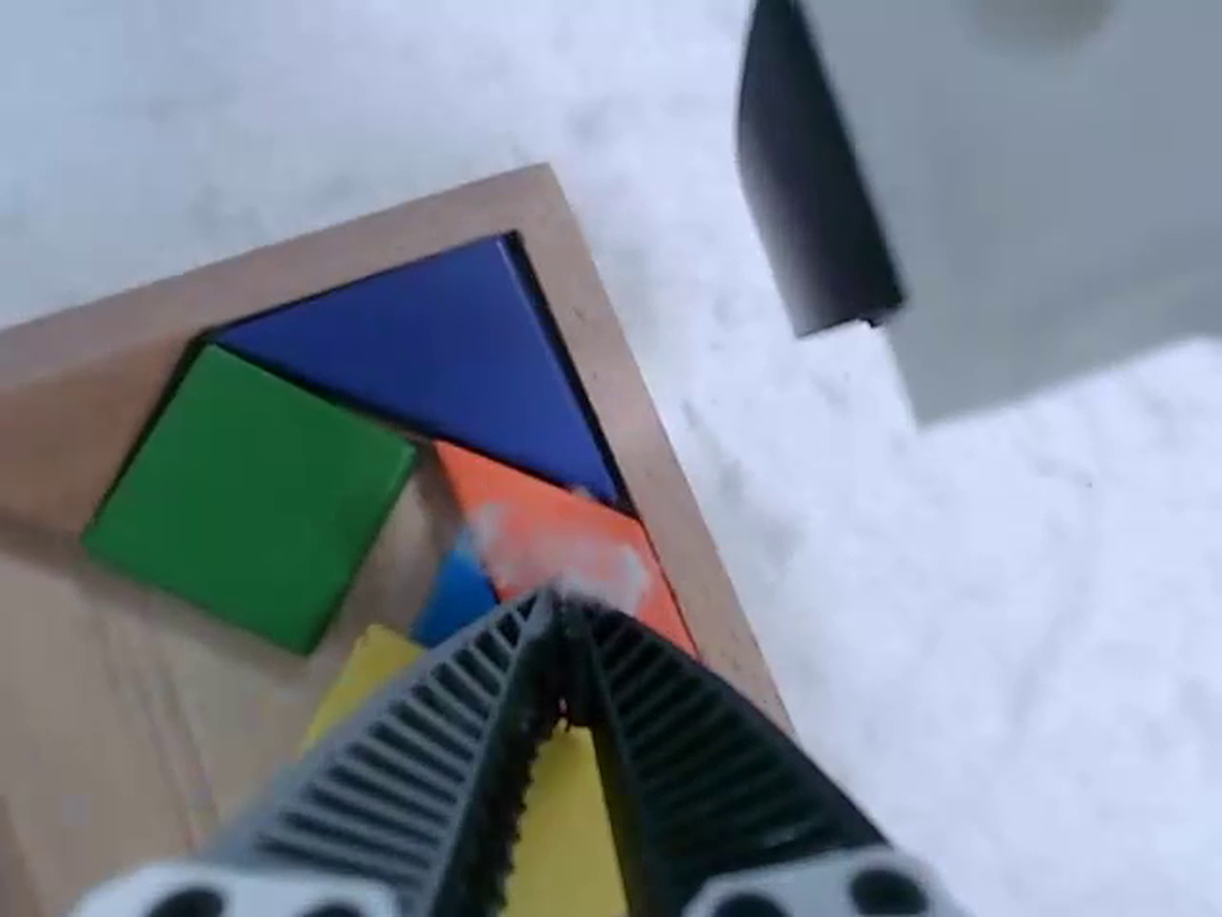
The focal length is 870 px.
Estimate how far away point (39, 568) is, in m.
0.119
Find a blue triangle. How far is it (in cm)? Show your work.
Location: (430, 352)
Opposite edges: (419, 430), (493, 235)
Apparent span = √((493 - 419)² + (430 - 235)²) = 209 px
Physical span ≈ 3.1 cm
Depth = focal length · physical span / apparent span = 870 · 3.1 / 209 = 12.9 cm
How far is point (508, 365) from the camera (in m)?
0.127
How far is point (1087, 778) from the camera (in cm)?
14.0
